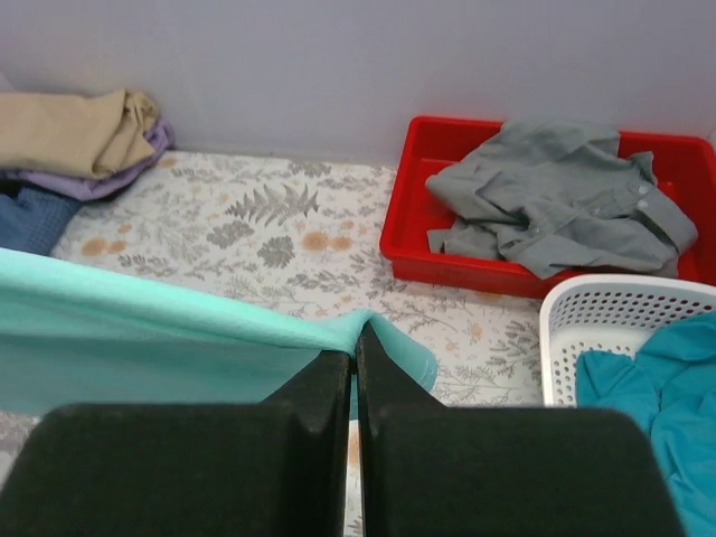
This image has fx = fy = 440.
Please tell me the depth of the spot at pixel (591, 151) as seen from the camera.
Answer: 63.7 cm
distance camera the spot at pixel (300, 247)
Answer: 66.7 cm
How much distance lies between the spot at pixel (483, 44) and the spot at pixel (82, 109), point to point?
Answer: 67.1 cm
Along the viewing direction, how far away is the spot at pixel (82, 109)?
Answer: 75.5 cm
The spot at pixel (387, 21) — depth?
Answer: 60.6 cm
depth from camera for the spot at pixel (483, 44)
Answer: 60.4 cm
